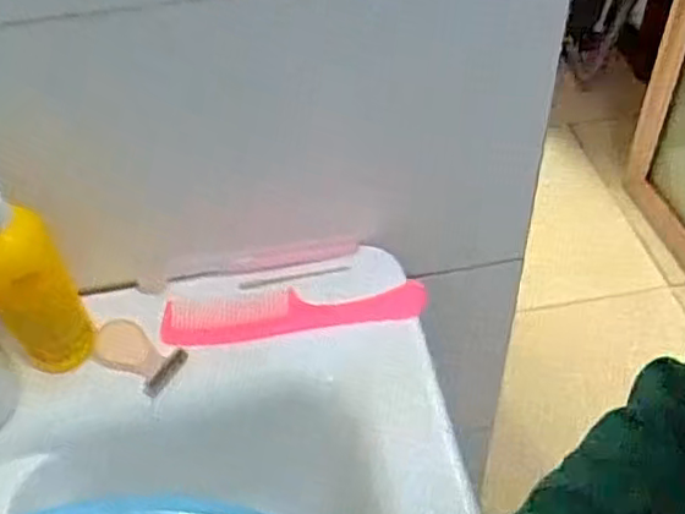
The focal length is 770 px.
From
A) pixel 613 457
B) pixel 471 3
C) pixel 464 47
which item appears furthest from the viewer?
pixel 464 47

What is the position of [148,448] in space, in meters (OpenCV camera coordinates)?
(-0.152, 0.150, 0.603)

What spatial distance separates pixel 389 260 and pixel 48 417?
30.2 centimetres

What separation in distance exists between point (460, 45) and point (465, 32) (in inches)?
0.71

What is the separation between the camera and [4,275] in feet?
1.70

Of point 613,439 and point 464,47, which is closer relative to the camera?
point 613,439

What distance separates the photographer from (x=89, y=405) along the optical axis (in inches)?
23.69

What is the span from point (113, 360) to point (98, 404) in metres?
0.04

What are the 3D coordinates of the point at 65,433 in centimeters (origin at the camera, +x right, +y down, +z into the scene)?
(-21.6, 13.8, 60.1)

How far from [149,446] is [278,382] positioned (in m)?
0.11

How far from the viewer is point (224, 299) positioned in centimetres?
63.6

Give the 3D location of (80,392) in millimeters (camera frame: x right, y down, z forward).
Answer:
(-205, 106, 602)

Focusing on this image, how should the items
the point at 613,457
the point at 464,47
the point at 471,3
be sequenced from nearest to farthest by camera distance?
the point at 613,457 < the point at 471,3 < the point at 464,47

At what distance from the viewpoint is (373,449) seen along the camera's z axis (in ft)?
1.91

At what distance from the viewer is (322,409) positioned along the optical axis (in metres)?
0.60

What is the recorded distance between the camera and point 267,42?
22.01 inches

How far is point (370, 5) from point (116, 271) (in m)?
0.30

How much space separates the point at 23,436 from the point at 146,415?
0.09 metres

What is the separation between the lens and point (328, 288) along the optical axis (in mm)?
657

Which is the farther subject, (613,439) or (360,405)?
(360,405)

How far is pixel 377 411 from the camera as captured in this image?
0.59m

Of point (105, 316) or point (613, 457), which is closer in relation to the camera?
point (613, 457)

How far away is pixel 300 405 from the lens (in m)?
0.60
